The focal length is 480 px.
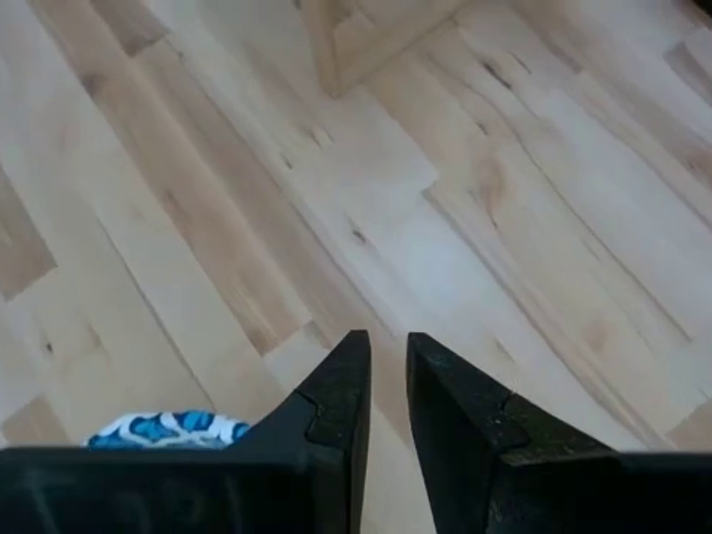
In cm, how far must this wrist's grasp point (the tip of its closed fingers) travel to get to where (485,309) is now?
22.8

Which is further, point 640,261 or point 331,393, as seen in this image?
point 640,261

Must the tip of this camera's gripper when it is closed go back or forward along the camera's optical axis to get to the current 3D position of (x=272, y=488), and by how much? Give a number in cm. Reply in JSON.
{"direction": "back", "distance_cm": 7.4}

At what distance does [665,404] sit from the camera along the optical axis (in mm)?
303

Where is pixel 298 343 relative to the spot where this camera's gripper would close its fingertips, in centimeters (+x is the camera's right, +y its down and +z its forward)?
(-4.7, 3.3, 21.8)

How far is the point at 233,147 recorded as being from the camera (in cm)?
36.5

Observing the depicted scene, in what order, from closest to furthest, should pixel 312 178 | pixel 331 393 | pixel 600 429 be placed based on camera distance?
pixel 331 393 < pixel 600 429 < pixel 312 178

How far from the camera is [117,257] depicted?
35.1cm

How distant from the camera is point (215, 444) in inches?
10.60

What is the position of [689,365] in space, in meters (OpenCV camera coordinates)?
(0.209, 0.062, 0.307)

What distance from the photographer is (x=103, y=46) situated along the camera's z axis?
15.57 inches

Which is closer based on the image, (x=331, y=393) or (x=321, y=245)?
(x=331, y=393)

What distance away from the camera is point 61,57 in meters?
0.40

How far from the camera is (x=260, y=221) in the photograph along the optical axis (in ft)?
1.15

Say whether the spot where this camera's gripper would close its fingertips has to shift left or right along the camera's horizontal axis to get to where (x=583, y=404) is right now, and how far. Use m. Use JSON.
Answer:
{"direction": "right", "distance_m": 0.135}

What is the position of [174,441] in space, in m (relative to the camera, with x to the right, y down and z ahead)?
(-0.109, 0.104, 0.285)

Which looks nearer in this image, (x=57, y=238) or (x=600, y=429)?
(x=600, y=429)

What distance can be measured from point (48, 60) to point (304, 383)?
1.470ft

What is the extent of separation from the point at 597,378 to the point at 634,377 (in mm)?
23

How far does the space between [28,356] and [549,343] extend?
0.36 meters

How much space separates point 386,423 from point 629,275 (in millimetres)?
187

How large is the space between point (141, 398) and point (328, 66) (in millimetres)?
263

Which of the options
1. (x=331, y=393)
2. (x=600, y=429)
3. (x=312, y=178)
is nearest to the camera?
(x=331, y=393)

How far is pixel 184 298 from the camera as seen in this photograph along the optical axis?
1.114ft

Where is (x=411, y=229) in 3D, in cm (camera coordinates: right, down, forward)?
(3.8, -2.6, 34.0)

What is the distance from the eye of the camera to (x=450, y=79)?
1.198 feet

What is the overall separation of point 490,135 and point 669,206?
0.425 feet
